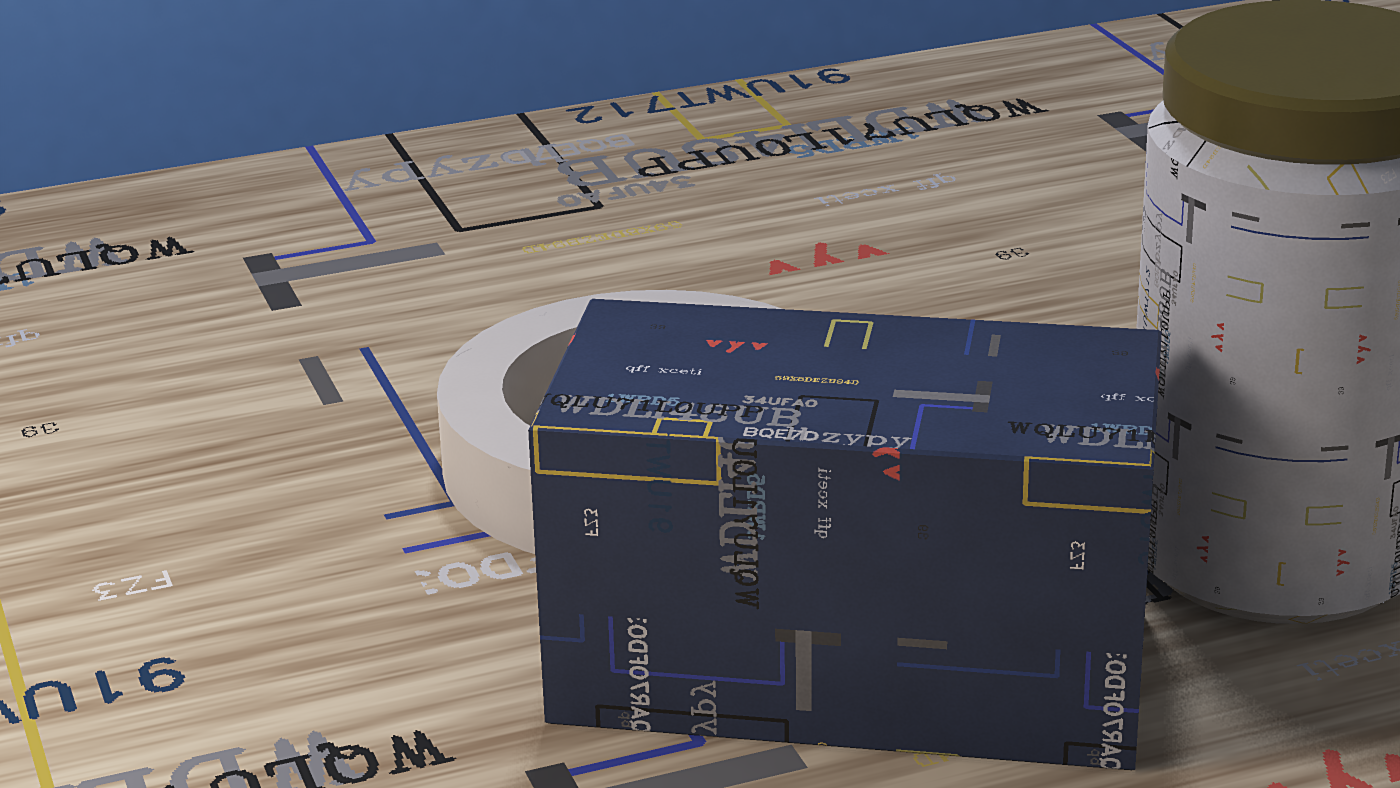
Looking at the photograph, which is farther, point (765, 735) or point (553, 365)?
point (553, 365)

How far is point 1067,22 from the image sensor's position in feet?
3.74

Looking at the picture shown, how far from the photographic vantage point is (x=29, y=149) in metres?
1.01

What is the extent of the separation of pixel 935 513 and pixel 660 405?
6.4 cm

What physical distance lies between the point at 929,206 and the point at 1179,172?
10.32 inches

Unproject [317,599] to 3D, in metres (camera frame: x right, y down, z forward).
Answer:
(-0.093, 0.050, 0.688)

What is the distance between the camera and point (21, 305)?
33.04 inches

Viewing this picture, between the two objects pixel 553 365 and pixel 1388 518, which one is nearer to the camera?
pixel 1388 518

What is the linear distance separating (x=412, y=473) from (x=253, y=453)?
4.5 centimetres

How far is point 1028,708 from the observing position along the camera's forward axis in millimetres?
613

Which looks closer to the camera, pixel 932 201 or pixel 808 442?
pixel 808 442

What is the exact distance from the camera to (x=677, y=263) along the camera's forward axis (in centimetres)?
85.6

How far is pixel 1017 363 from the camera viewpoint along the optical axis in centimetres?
62.4

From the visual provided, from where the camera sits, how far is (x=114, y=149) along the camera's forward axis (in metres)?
1.02

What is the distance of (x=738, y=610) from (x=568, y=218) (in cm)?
29.5

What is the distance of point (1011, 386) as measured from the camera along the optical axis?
0.61 metres

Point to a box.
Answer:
(847, 530)

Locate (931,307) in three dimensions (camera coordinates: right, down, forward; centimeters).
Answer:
(6.8, -2.5, 82.5)
